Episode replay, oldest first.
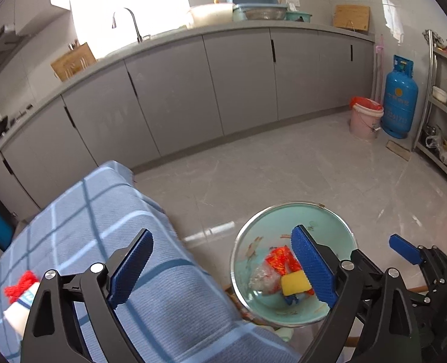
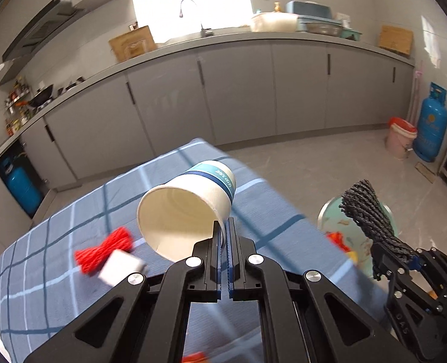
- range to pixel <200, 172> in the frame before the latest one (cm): 109
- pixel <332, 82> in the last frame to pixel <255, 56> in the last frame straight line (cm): 58
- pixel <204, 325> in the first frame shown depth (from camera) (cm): 13
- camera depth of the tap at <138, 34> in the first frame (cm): 93
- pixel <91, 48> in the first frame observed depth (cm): 90
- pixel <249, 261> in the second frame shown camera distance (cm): 8
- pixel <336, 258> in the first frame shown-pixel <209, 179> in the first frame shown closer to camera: pixel <336, 258> in the first frame shown
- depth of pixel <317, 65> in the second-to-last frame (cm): 102
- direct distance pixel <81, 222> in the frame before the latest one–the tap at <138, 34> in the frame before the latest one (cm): 136
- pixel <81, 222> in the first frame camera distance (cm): 26
